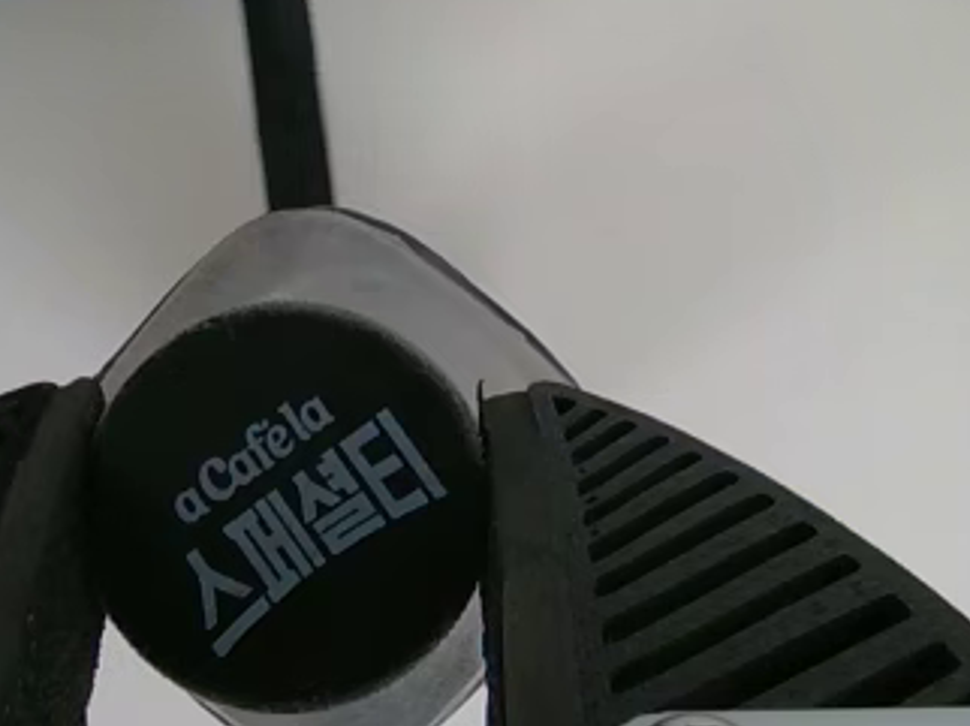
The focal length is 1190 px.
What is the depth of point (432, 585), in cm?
10.8
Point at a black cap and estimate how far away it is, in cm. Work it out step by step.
Position in the image: (290, 483)
Edges: (289, 305), (289, 709)
Apparent size = 709 - 305 = 404 px
Physical size ≈ 3.7 cm
Depth = focal length · physical size / apparent size = 1190 · 3.7 / 404 = 10.9 cm
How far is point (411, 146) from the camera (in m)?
0.326
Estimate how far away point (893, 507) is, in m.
0.314
